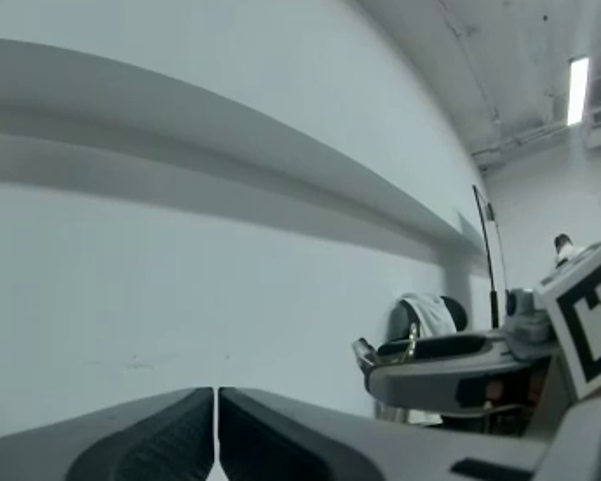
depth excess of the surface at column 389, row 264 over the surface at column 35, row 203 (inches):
32.1
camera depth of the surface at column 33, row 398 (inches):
8.5
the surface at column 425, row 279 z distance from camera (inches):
55.0
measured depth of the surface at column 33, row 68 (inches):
8.6
